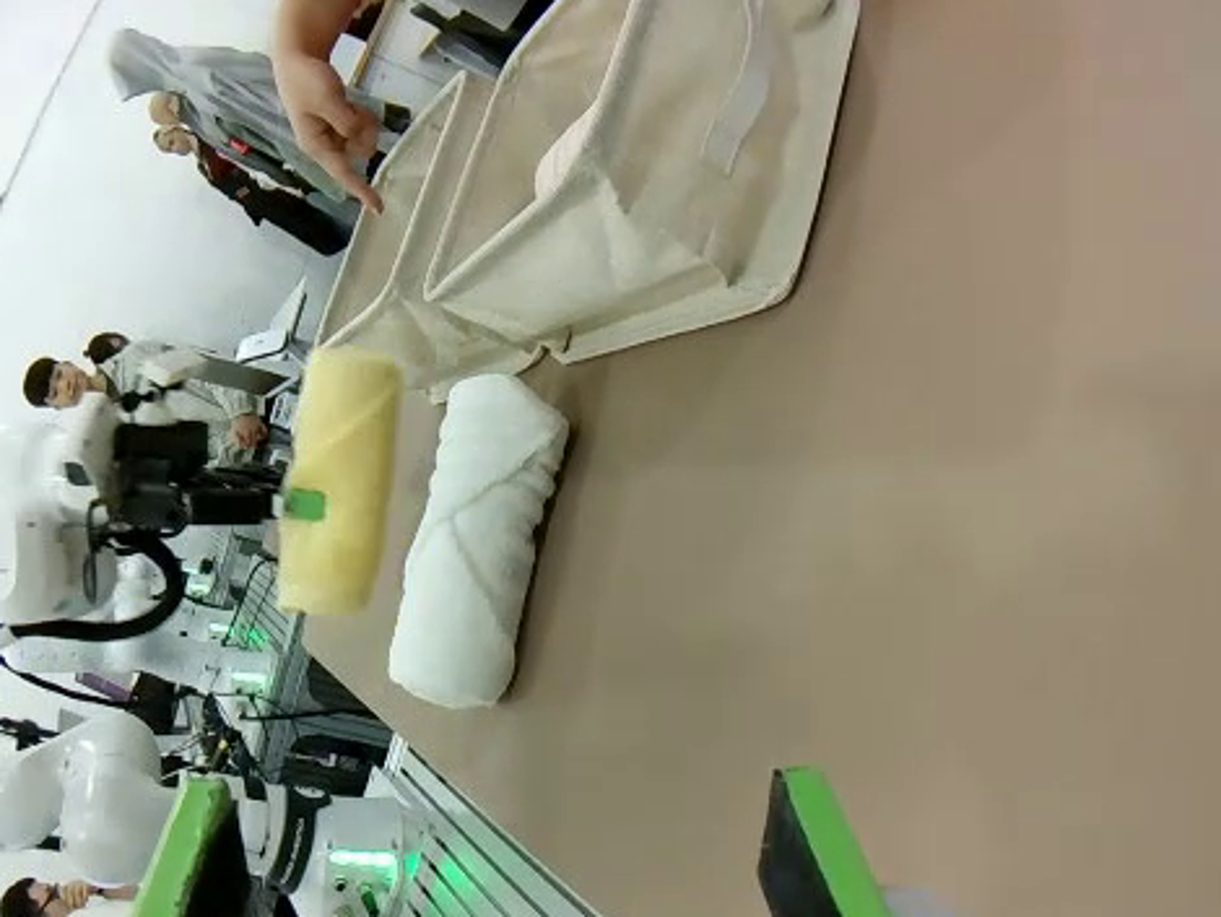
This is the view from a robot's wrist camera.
foreground pick, the baskets vs the yellow towel @ <336, 481>: baskets
true width of the white towel @ <484, 546> (inches): 3.2
the white towel @ <484, 546> long side (inches): 8.5
the white towel @ <484, 546> depth from viewpoint (inches): 23.3
